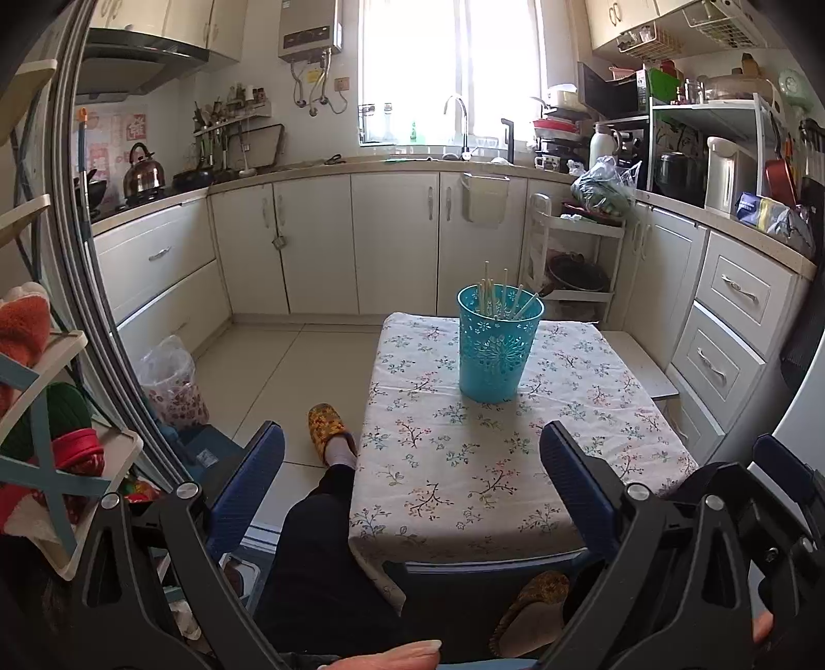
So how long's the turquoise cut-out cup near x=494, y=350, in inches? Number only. 7.7
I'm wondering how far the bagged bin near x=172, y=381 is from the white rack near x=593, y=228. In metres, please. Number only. 1.535
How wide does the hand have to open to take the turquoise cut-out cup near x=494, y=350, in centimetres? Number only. 11.0
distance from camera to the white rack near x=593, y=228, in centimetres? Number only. 97.7
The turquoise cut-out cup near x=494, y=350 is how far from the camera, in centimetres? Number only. 43.4
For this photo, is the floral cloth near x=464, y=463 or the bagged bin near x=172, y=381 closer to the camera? floral cloth
